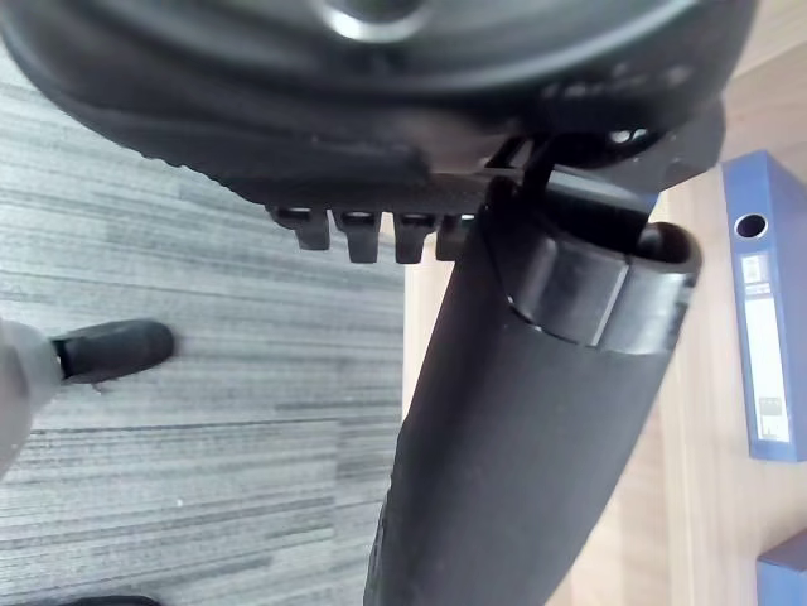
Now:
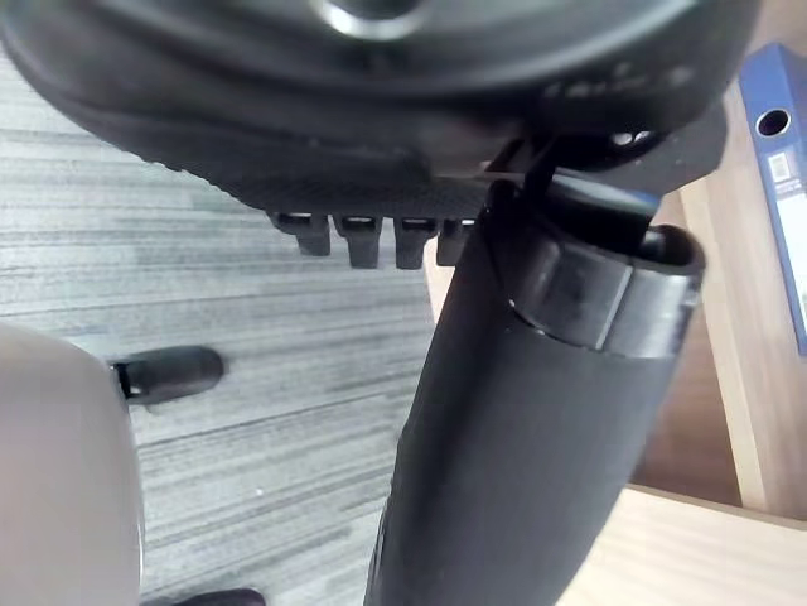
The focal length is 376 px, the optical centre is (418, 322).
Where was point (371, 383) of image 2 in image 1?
[325, 405]
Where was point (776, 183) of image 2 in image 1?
[746, 284]
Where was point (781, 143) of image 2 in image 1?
[756, 246]
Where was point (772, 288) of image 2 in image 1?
[729, 385]
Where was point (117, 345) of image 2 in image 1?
[63, 319]
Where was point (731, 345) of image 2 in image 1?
[681, 436]
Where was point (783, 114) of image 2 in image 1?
[762, 219]
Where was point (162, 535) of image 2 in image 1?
[63, 531]
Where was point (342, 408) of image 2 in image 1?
[289, 427]
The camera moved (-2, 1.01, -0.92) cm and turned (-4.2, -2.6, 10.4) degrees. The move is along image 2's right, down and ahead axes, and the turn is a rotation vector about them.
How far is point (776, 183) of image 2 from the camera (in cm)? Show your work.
Same point in image 1: (746, 284)
Lens distortion: small
Corrected for the turn = (746, 284) rotated by (4.2, 2.6, -10.4) degrees = (767, 190)
Disparity in x = 767 - 776 = -9 px, too small to triangulate
Estimated depth: about 36.5 cm
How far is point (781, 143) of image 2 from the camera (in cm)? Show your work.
Same point in image 1: (756, 246)
Lens distortion: small
Corrected for the turn = (756, 246) rotated by (4.2, 2.6, -10.4) degrees = (774, 147)
Disparity in x = 774 - 781 = -7 px, too small to triangulate
Estimated depth: about 35.8 cm
